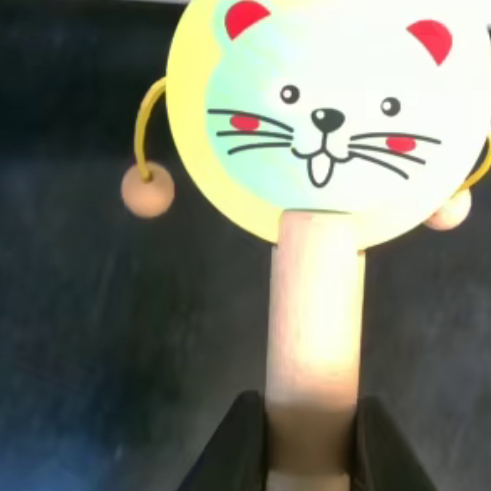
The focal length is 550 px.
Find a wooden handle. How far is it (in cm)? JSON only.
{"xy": [317, 265], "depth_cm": 7.4}
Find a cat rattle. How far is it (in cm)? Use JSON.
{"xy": [329, 89], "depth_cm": 7.3}
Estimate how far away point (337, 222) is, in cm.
7.4
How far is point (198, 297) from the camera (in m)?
0.24
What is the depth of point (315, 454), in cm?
7.8
